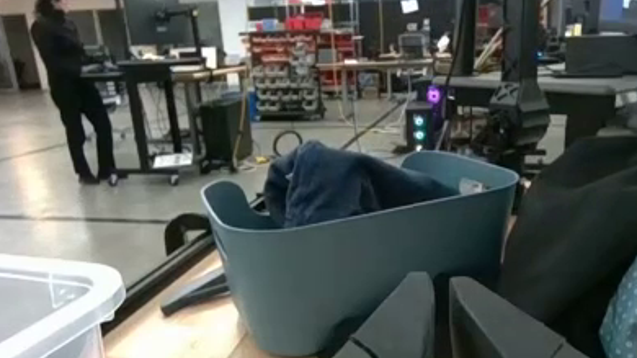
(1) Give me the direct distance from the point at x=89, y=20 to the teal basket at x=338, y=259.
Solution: 489.2 centimeters
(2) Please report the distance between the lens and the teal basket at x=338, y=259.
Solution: 36.1 centimeters
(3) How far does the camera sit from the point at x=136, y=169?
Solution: 354.8 centimeters
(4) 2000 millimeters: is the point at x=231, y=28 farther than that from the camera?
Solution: yes
